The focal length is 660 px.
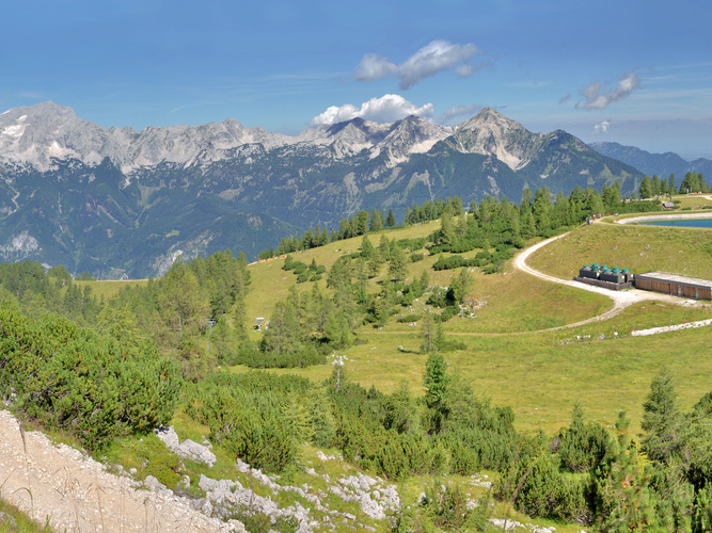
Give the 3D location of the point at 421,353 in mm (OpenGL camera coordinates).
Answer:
(8132, -10530, -79025)

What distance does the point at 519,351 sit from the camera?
7439 centimetres

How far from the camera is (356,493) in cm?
2318

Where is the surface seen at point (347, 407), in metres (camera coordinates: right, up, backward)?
(-0.35, -7.97, -37.15)

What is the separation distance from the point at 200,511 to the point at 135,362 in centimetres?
686

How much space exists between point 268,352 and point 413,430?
47126mm

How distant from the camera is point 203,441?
75.4 feet

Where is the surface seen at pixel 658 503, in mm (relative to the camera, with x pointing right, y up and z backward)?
(5825, -4563, -12130)

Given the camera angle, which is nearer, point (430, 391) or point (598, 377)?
point (430, 391)

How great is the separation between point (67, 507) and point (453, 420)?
27143mm

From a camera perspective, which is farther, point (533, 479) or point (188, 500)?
point (533, 479)

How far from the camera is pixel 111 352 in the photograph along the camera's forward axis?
2392cm

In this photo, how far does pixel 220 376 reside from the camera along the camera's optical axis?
1910 inches

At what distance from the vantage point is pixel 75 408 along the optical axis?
20.7 meters

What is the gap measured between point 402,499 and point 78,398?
11574 millimetres

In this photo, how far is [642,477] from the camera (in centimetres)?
1324

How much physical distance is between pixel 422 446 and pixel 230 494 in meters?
11.6

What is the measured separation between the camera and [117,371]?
867 inches

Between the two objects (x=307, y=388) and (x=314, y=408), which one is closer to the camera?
(x=314, y=408)

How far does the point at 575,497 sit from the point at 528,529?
12.0 ft

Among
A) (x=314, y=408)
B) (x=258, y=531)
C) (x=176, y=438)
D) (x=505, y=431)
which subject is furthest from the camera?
(x=505, y=431)

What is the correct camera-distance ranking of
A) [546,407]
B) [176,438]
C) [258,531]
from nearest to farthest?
[258,531] → [176,438] → [546,407]

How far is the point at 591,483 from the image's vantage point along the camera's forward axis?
17.2 m
